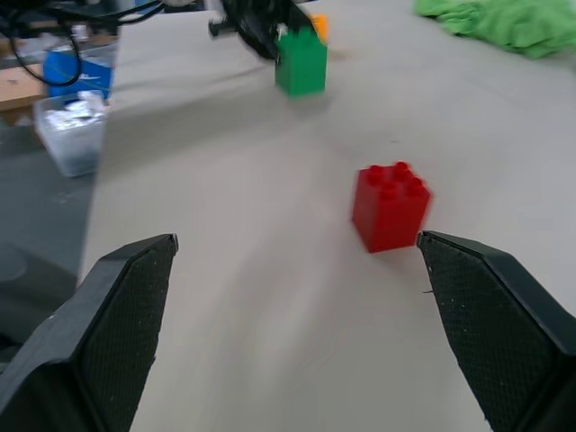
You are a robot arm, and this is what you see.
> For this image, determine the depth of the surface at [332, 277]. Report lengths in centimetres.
That's 18.9cm.
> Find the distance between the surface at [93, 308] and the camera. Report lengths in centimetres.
It's roughly 6.1cm from the lens.
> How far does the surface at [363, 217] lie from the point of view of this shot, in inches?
That's 8.0in.
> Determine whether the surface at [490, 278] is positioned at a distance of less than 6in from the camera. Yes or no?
yes
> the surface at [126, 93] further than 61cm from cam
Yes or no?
no
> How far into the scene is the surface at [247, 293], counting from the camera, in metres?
0.183m from the camera.
